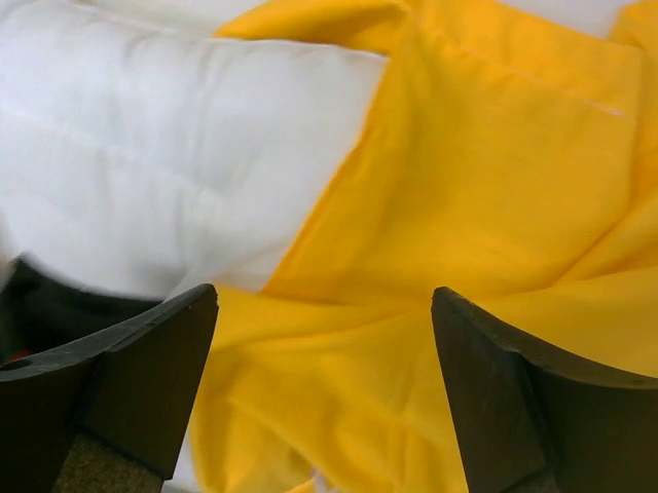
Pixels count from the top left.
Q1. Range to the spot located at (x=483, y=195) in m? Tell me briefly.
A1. Approximately 0.277 meters.

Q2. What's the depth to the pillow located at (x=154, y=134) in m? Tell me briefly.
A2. Somewhere near 0.302 meters.

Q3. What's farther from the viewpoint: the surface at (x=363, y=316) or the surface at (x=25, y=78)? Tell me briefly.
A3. I'd go with the surface at (x=25, y=78).

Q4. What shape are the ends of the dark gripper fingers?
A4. The fingers taper to narrow, slightly rounded tips.

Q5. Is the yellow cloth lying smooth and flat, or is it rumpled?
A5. Rumpled, with loose folds

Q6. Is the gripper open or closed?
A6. Open

